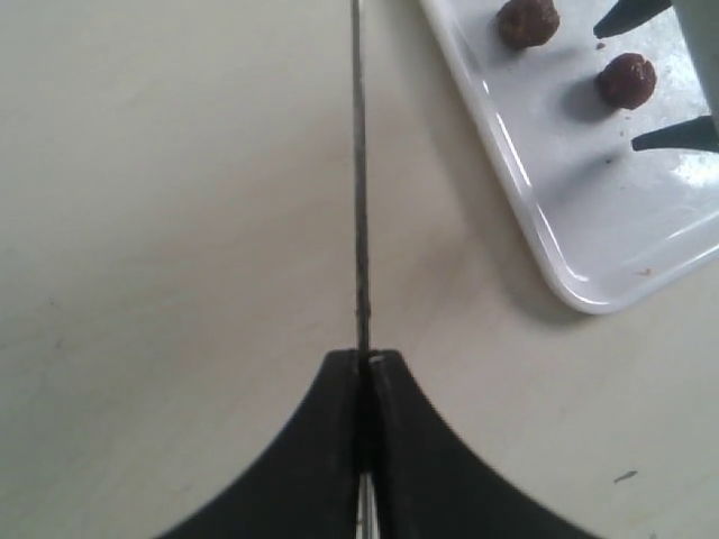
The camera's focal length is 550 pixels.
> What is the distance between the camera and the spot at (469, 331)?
25.9 cm
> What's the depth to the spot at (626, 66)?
27.6 cm
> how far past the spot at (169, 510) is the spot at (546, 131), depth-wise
6.6 cm
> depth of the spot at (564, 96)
28.8 cm
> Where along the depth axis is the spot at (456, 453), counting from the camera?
7.7 cm
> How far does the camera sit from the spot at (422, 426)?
8.4 cm
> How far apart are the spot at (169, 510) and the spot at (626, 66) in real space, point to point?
28.7 cm
